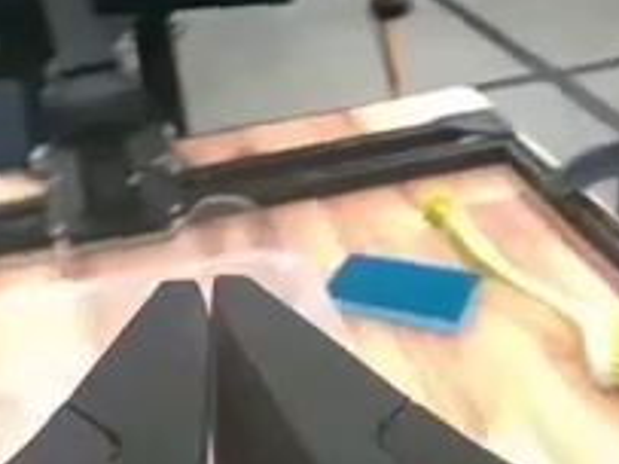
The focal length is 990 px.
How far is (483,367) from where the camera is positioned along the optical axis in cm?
70.6

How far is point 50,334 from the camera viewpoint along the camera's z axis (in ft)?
1.81

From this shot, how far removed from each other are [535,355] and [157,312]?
64.8 cm

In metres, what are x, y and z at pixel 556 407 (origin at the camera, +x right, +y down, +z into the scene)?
(0.149, 0.108, 0.670)

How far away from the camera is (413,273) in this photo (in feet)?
2.60

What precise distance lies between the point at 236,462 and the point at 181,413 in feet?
0.07

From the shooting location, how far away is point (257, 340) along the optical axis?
8.9 cm

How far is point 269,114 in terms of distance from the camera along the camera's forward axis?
3.29 metres

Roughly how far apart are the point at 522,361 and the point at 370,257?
0.511 feet

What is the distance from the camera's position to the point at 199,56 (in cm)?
386.5

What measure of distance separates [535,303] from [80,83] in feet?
1.33

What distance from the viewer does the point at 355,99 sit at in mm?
3326

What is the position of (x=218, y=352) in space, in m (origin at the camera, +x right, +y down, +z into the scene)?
(-0.008, 0.011, 0.088)

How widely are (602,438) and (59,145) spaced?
48.8cm

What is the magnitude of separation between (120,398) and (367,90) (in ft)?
11.02

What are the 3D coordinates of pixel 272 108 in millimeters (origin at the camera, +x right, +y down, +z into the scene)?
(-132, -413, 3313)

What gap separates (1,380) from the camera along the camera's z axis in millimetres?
555

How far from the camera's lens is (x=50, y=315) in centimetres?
54.8
